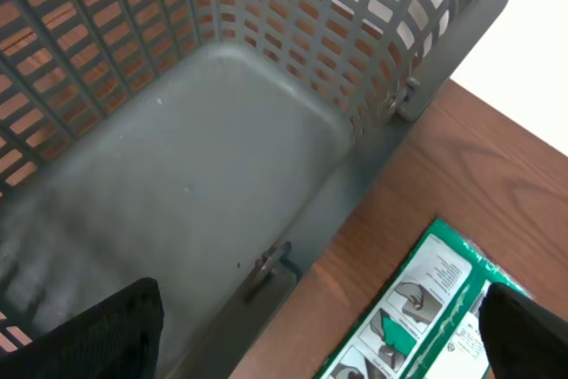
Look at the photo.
Input: How much approach distance remains between the fingertips and the green packet? Measure in cm.
Output: about 20.5 cm
Input: How much approach distance remains between the fingertips and the grey basket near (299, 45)? Measure in cm.
Output: about 38.2 cm
Input: For the fingers to point straight at the grey basket, how much horizontal and vertical travel is needed? Measure in cm.
Output: left: 2.9 cm, then up: 0.6 cm
Input: Tell me which way, left or right, the TCP should go for the green packet.
Output: right
